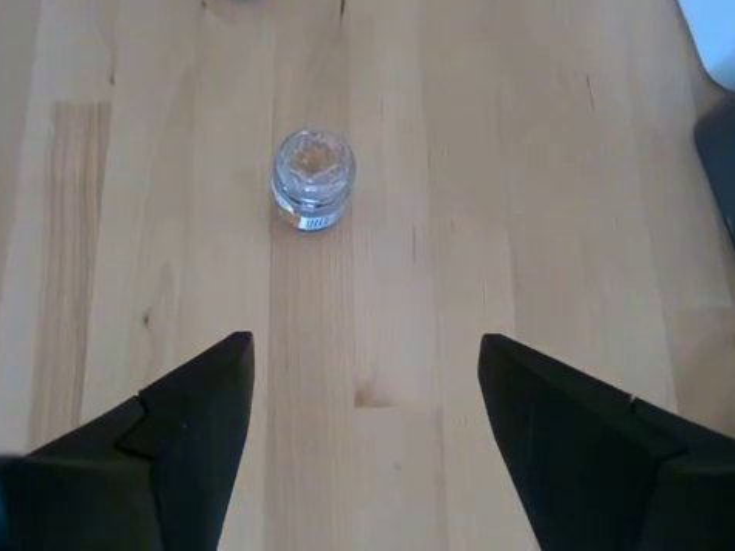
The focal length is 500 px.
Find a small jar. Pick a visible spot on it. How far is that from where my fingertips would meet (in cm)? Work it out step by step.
Where the fingertips would meet: pixel (372, 356), depth ≈ 10.9 cm
Small jar: pixel (315, 158), depth ≈ 23.7 cm
Ahead = object depth − fingertip depth = 23.7 − 10.9 = 12.8 cm
Right of the fingertips ≈ -1.4 cm
Down from the fingertips ≈ -7.2 cm
Distance = √(ahead² + right² + down²) = √(12.8² + (-1.4)² + (-7.2)²) = 14.8 cm
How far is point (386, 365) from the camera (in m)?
0.275
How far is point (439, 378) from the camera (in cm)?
27.6
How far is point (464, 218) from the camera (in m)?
0.299
